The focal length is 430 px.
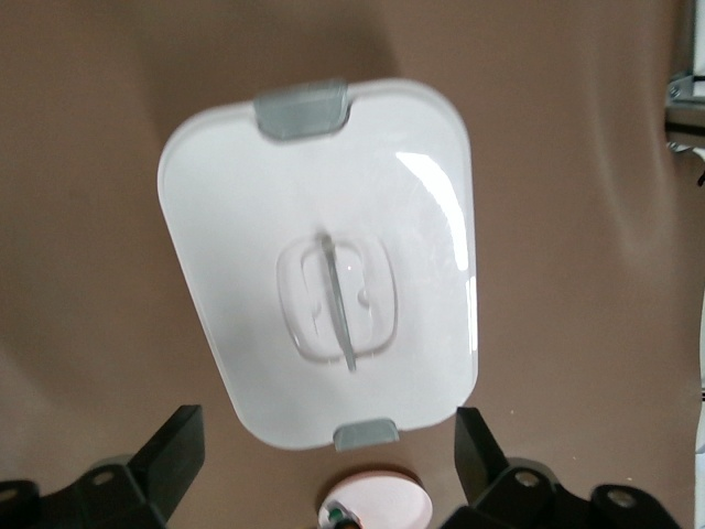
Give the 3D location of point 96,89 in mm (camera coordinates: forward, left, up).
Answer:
(415, 255, 176)

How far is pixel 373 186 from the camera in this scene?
32.1 cm

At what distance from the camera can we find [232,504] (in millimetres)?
668

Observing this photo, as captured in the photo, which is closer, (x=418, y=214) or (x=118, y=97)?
(x=418, y=214)

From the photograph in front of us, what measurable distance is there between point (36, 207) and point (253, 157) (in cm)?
31.2

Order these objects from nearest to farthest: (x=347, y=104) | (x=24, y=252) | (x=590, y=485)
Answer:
(x=347, y=104) < (x=24, y=252) < (x=590, y=485)

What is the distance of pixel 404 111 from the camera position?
0.983 ft

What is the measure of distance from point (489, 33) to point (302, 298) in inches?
12.72

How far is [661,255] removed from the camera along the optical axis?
547 millimetres

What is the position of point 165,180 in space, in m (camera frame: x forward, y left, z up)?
(0.306, 0.137, 0.064)

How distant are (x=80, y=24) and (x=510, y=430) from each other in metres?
0.73

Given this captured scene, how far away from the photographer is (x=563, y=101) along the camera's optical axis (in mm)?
458

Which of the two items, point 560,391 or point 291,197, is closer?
point 291,197

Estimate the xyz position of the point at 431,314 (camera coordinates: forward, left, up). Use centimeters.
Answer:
(37.4, -6.6, -4.0)

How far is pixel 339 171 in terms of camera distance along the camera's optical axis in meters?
0.31

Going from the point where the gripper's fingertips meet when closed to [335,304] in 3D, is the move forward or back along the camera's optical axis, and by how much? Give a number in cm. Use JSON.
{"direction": "forward", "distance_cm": 19.7}

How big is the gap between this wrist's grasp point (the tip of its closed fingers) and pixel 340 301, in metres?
0.20

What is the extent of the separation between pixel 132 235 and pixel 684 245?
2.221 feet

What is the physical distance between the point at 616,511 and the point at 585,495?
0.79 metres

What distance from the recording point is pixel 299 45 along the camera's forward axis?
16.36 inches

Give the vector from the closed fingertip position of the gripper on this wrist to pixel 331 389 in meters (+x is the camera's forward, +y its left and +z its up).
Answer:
(0.235, 0.013, -0.050)

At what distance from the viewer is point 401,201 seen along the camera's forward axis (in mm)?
329

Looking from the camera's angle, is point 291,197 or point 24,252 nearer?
point 291,197

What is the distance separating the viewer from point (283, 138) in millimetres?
299

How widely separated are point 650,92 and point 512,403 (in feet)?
1.43

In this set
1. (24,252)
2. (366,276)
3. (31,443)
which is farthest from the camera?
(31,443)

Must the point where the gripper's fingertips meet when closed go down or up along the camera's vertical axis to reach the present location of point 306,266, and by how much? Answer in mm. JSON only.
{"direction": "up", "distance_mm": 65}
